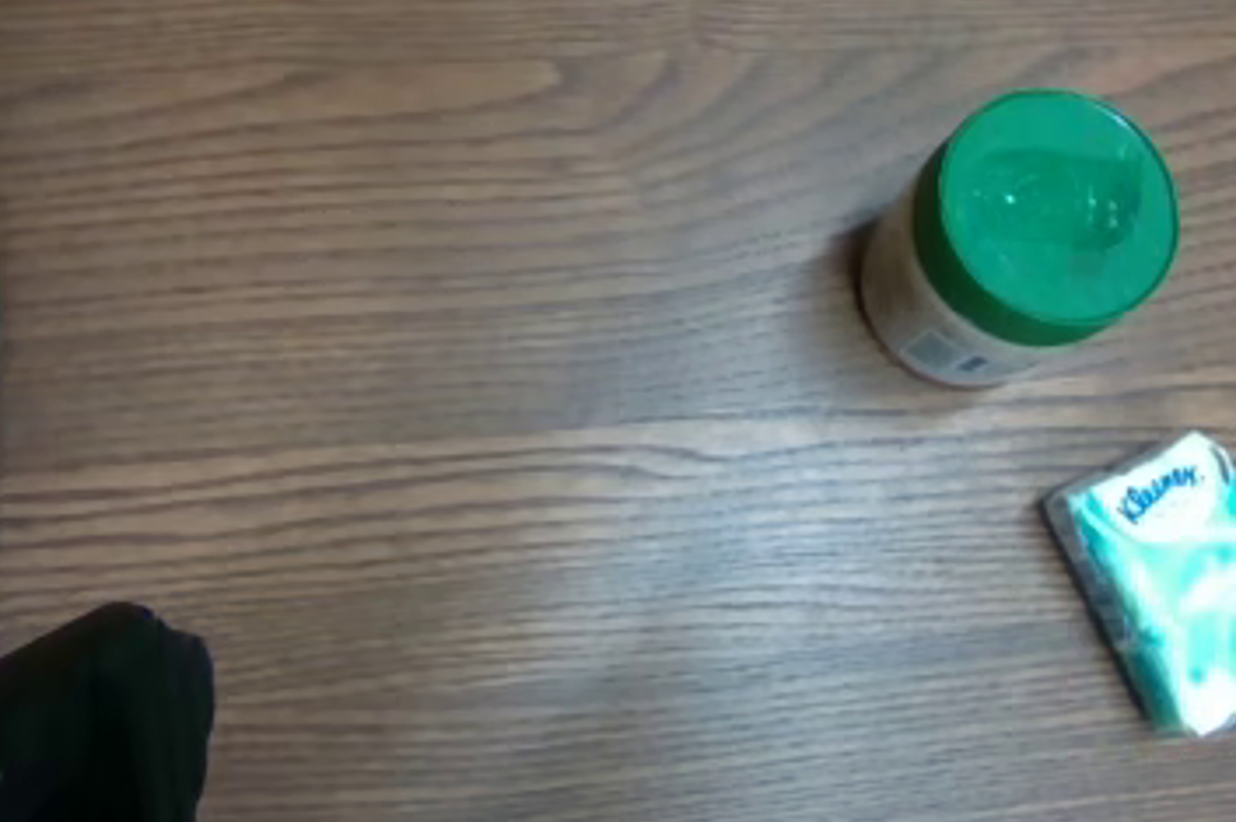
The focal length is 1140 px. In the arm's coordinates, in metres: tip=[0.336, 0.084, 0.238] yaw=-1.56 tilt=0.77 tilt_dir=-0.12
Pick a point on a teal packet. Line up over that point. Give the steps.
Teal packet: pixel (1188, 578)
Going straight down, the gripper lands at: (620, 642)
Offset right in the image ≈ 0.160 m
Offset up in the image ≈ 0.018 m
Image right, in the arm's axes = (cos(yaw), sin(yaw)) = (cos(-1.56), sin(-1.56)) = (0.011, -1.000)
Image up, in the arm's axes = (-sin(yaw), cos(yaw)) = (1.000, 0.011)
Move = offset right × image right + offset up × image up = 0.160 × (0.011, -1.000) + 0.018 × (1.000, 0.011) = (0.020, -0.160) m
Goal = tip + move = (0.336, 0.084) + (0.020, -0.160) = (0.356, -0.076) m
Distance to move = √(0.020² + (-0.160)²) = 0.161 m
Lined up before moving (within 0.02 m)? 0.161 ≥ 0.02, so no
